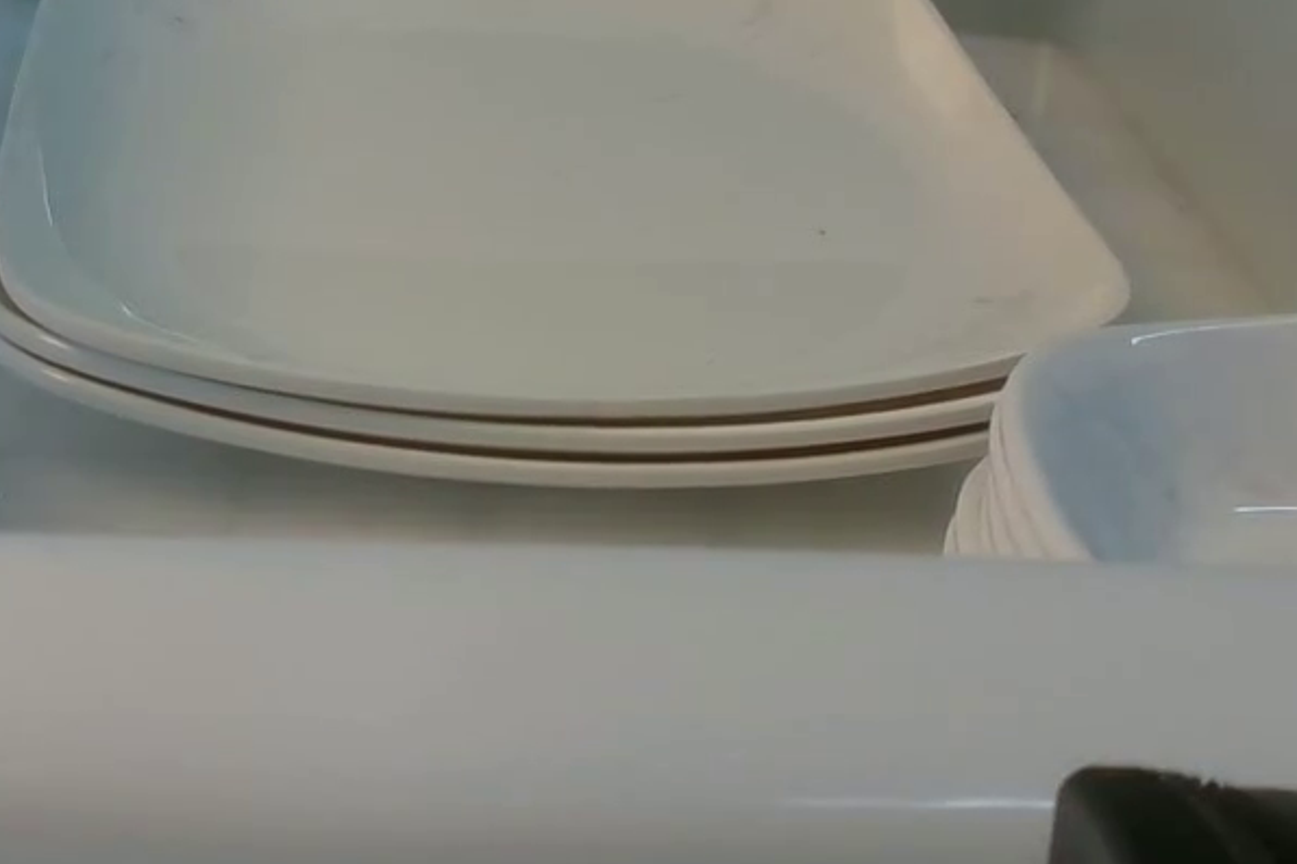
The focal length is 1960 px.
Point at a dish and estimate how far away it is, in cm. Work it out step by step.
Location: (562, 179)
Opposite edges: (0, 155), (1057, 185)
Size in the image = sqrt((1057 - 0)**2 + (185 - 155)**2) = 1057 px
True size ~ 24.9 cm
Depth = focal length * true size / size in the image = 1960 * 24.9 / 1057 = 46.2 cm
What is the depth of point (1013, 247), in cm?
45.6
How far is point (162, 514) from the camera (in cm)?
37.3
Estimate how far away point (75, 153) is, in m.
0.457
